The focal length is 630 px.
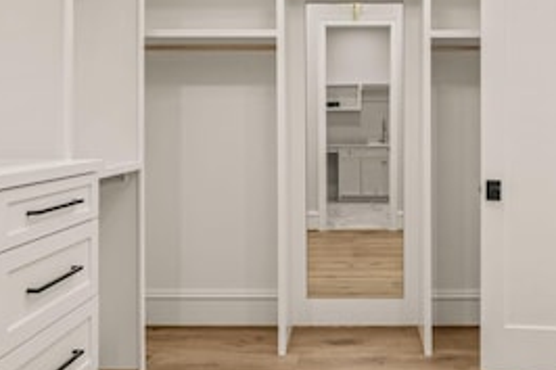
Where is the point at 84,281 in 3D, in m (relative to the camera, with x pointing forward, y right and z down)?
(2.22, -0.62, 0.30)

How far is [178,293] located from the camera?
3.84 m

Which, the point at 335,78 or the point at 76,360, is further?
the point at 335,78

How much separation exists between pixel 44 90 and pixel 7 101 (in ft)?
0.45

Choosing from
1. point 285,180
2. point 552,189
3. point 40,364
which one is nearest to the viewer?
point 40,364

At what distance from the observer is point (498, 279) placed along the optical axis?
9.53ft

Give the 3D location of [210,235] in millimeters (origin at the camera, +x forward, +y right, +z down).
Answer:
(3793, -374, 277)

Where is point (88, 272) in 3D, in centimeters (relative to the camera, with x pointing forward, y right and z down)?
(224, -61, 28)

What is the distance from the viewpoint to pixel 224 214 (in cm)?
377

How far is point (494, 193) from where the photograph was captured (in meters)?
2.86

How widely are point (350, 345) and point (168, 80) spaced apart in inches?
70.7

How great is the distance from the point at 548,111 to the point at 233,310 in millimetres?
2098

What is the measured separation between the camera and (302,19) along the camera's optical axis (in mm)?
3499

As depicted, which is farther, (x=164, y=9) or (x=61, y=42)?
(x=164, y=9)

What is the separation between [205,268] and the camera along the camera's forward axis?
3.81 meters

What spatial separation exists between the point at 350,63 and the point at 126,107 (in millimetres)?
1228

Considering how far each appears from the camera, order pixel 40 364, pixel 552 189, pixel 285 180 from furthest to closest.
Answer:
pixel 285 180
pixel 552 189
pixel 40 364

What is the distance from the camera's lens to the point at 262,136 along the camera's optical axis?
3695 mm

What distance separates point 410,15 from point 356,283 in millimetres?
1558

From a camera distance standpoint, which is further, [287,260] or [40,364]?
[287,260]

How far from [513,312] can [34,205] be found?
2119 millimetres

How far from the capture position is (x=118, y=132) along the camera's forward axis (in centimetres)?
308

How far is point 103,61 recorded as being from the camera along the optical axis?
3.07m
